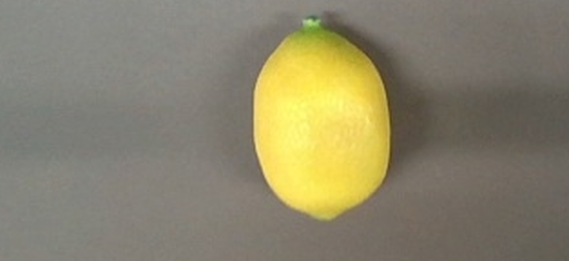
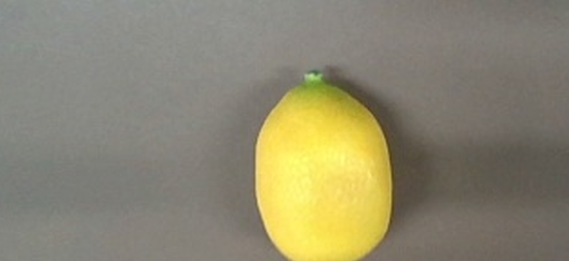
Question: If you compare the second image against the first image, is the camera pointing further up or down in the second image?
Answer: up

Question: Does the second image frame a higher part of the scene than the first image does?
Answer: yes

